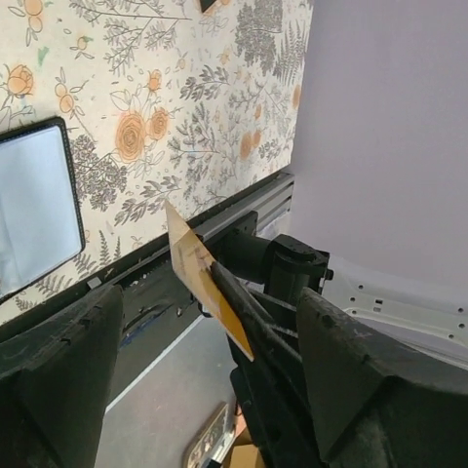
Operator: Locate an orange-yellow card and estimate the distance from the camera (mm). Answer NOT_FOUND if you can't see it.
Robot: x=202, y=283, 193 mm
